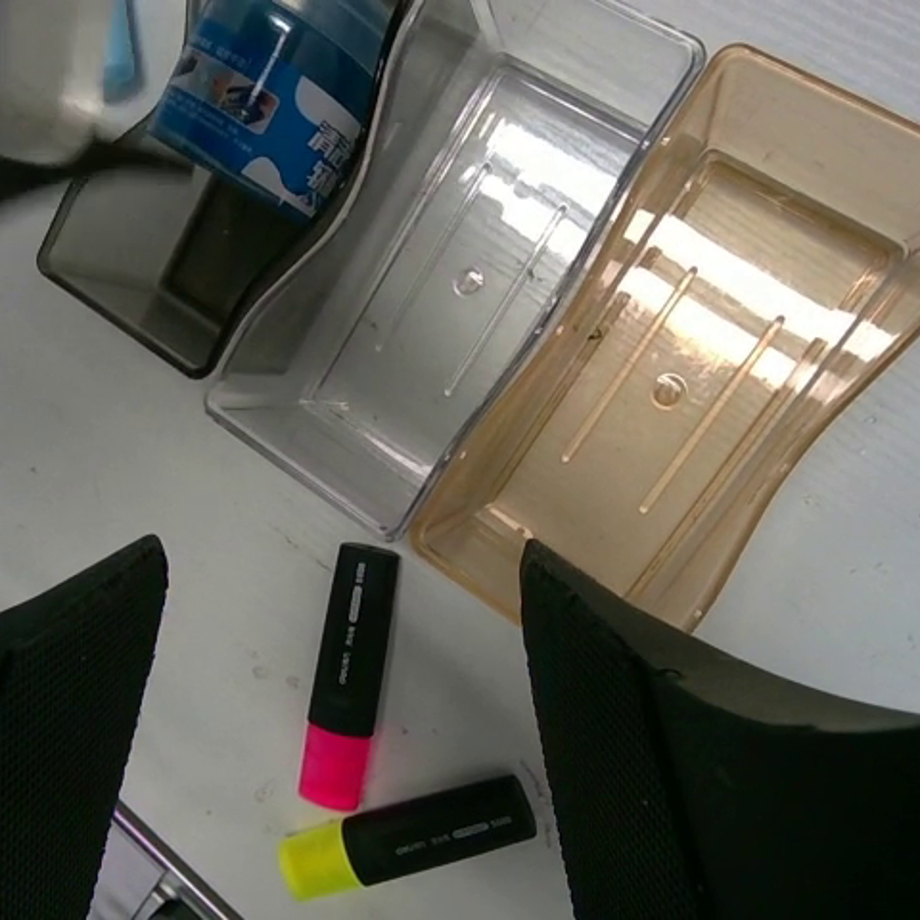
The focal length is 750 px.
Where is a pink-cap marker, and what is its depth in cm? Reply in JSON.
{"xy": [353, 656], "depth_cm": 29.0}
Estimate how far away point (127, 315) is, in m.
0.263
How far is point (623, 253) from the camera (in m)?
0.258
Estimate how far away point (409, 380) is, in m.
0.289
